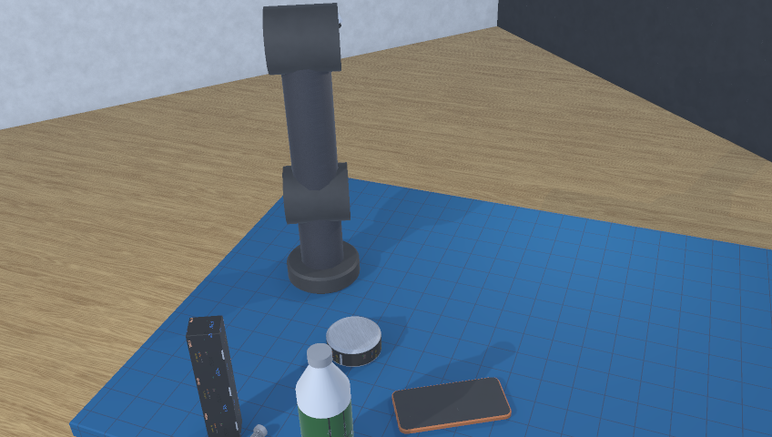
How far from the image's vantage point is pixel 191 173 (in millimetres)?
3373

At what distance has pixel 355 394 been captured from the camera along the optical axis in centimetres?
110.0

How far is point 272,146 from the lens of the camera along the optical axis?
3575mm

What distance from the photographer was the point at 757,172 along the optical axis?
10.658ft

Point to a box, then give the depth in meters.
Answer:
(214,376), 0.966 meters

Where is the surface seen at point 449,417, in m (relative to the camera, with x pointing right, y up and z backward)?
(0.088, -0.277, -1.049)

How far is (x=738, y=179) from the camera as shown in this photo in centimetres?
320.1

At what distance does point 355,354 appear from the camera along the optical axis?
3.706ft

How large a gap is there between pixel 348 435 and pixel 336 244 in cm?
40.7

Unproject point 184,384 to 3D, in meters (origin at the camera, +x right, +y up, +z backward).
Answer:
(-0.301, -0.248, -1.127)

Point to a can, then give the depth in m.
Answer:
(354, 341), 1.144 m

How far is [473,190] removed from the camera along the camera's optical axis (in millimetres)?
3183

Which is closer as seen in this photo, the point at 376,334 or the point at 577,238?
the point at 376,334

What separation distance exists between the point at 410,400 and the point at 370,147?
253.6cm

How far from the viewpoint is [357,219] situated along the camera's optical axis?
1.494 metres

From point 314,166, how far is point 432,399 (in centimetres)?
39.9

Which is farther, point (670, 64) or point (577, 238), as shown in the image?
point (670, 64)

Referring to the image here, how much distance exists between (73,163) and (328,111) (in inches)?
106.43

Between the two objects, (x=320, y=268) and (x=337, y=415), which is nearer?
(x=337, y=415)
